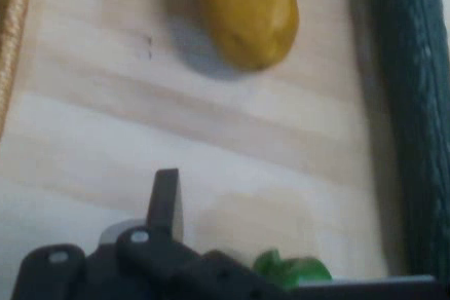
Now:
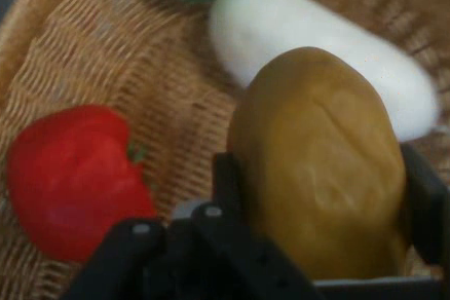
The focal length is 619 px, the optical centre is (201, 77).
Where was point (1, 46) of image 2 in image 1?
out of view
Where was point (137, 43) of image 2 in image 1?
out of view
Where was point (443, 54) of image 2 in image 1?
out of view
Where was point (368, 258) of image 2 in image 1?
out of view
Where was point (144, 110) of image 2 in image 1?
out of view
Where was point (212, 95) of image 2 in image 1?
out of view
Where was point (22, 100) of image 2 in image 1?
out of view
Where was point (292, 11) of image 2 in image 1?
out of view
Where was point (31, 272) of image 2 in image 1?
out of view
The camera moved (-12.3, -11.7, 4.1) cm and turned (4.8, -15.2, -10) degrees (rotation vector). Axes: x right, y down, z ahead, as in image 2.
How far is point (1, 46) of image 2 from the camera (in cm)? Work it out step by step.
Same point in image 1: out of view, so can't triangulate
Depth by eye ≈ 30.8 cm
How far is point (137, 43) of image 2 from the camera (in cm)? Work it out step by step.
Same point in image 1: out of view, so can't triangulate
Depth by eye ≈ 35.8 cm
